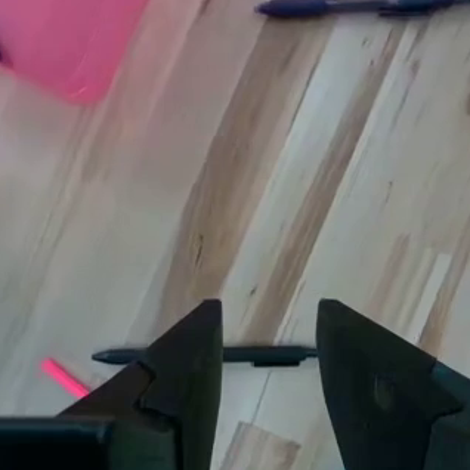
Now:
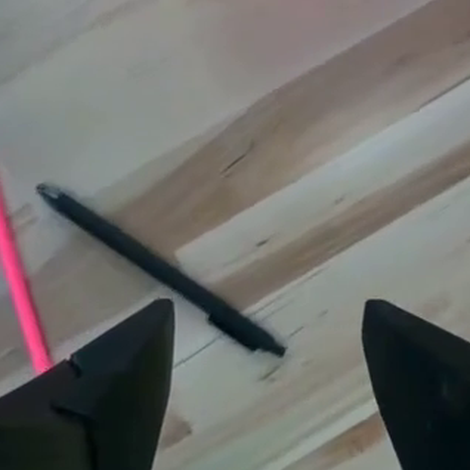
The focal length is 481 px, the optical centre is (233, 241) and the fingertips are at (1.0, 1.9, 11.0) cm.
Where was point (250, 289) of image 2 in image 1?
[267, 326]
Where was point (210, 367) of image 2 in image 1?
[279, 396]
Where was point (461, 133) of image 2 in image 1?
[328, 126]
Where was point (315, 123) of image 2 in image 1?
[230, 193]
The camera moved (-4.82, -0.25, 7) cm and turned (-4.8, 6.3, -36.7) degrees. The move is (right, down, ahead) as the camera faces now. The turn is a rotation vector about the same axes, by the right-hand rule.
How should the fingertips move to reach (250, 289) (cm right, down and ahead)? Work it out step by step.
Match in image 1: (267, 326)
Lens distortion: small
With the camera's turn undone = (267, 326) rotated by (4.8, -6.3, 36.7) degrees = (173, 275)
Parallax in x = 173 − 250 = -77 px
Pixels from centre = 173 − 233 = -60 px
Depth = (focal length × move right − pixels from centre × move ahead) / parallax = (481 × (-4.82) − (-60) × 7) / (-77) = (-2318.42 − (-420)) / (-77) = -1898.42 / (-77) = 24.7 cm
Right of the camera = (x − centre x) × depth / focal length = (250 − 233) × 24.7 / 481 = 0.9 cm
Down from the camera = (y − centre y) × depth / focal length = (289 − 241) × 24.7 / 481 = 2.5 cm
Offset = (right, down, depth) − fingertips = (0.9, 2.5, 24.7) − (1.0, 1.9, 11.0) = (-0.1, 0.6, 13.7) cm
If I closed now, would that point be between the fingertips? no
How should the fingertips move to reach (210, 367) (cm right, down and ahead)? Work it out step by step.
Match in image 1: (279, 396)
Lens distortion: small
With the camera's turn undone = (279, 396) rotated by (4.8, -6.3, 36.7) degrees = (141, 337)
Parallax in x = 141 − 210 = -69 px
Pixels from centre = 141 − 233 = -92 px
Depth = (focal length × move right − pixels from centre × move ahead) / parallax = (481 × (-4.82) − (-92) × 7) / (-69) = (-2318.42 − (-644)) / (-69) = -1674.42 / (-69) = 24.3 cm
Right of the camera = (x − centre x) × depth / focal length = (210 − 233) × 24.3 / 481 = -1.2 cm
Down from the camera = (y − centre y) × depth / focal length = (367 − 241) × 24.3 / 481 = 6.4 cm
Offset = (right, down, depth) − fingertips = (-1.2, 6.4, 24.3) − (1.0, 1.9, 11.0) = (-2.2, 4.5, 13.3) cm
If I closed now, would that point be between the fingertips? no
